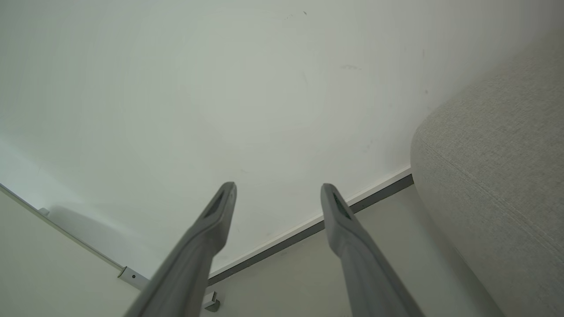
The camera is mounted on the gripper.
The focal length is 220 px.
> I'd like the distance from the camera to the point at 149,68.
approximately 552 mm
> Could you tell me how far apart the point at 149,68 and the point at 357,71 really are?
approximately 534 mm
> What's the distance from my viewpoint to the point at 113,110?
approximately 616 mm
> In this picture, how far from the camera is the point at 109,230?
approximately 891 mm
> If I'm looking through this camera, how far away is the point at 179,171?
approximately 715 mm
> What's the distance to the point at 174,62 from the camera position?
approximately 542 mm
